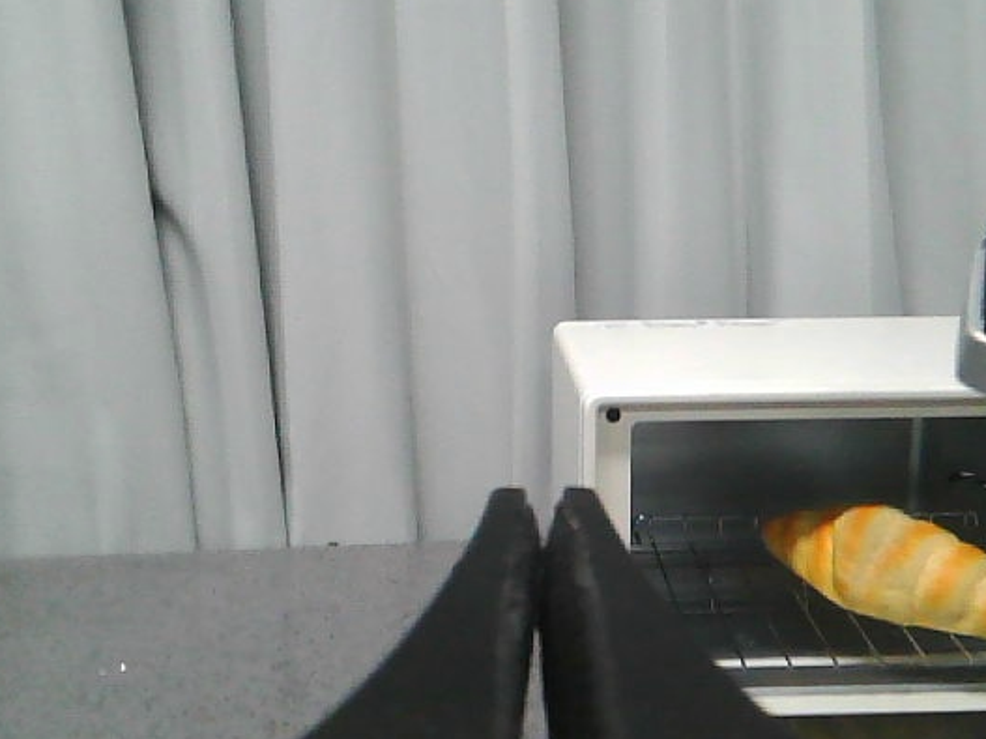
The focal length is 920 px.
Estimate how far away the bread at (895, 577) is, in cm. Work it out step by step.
Actual size ≈ 5.5 cm
Endpoints: (884, 618), (911, 518)
Apparent size = √((911 − 884)² + (618 − 518)²) = 104 px
Distance = focal length × actual size ÷ apparent size = 920 × 5.5 ÷ 104 = 48.7 cm
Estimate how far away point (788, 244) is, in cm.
78.2
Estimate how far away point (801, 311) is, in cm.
78.8
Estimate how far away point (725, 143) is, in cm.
78.4
